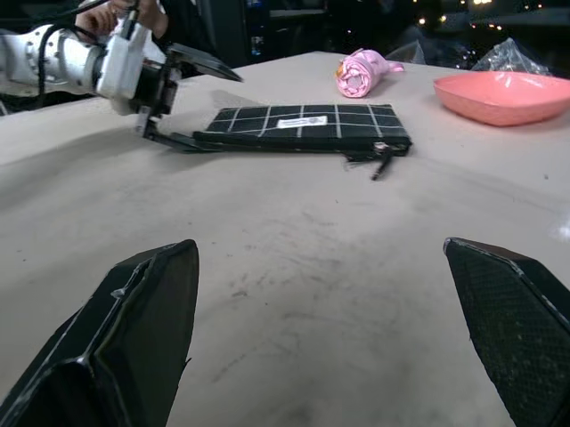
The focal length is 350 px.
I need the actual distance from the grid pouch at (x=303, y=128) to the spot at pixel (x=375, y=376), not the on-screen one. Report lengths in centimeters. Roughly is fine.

27 centimeters

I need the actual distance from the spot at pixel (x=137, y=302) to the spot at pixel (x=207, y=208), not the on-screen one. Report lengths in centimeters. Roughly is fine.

22 centimeters

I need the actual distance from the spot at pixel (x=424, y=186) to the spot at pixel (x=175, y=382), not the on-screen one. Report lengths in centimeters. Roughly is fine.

26 centimeters

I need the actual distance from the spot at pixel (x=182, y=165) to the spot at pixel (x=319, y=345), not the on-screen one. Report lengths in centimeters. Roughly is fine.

25 centimeters

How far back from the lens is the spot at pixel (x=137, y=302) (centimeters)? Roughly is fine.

7 centimeters

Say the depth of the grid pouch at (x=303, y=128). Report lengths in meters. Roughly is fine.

0.37 meters

